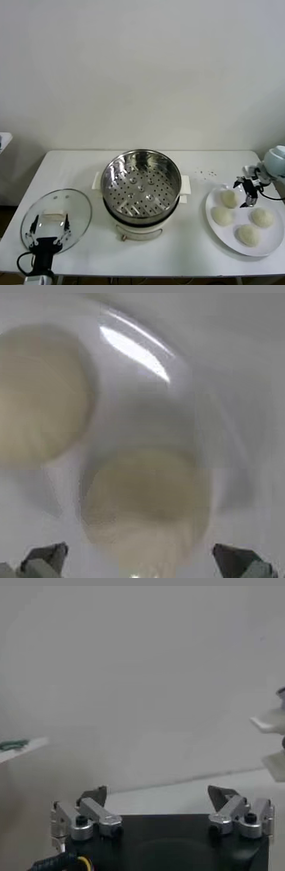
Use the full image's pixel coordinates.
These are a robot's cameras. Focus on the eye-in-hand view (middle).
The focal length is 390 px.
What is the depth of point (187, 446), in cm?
26.4
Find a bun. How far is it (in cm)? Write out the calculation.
Position in the image: (146, 506)
Opposite edges: (110, 556), (184, 455)
Apparent size = sqrt((184 - 110)**2 + (556 - 455)**2) = 125 px
True size ~ 8.5 cm
Distance = focal length * true size / apparent size = 390 * 8.5 / 125 = 26.5 cm
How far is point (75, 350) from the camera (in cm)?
25.1
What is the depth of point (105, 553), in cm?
26.2
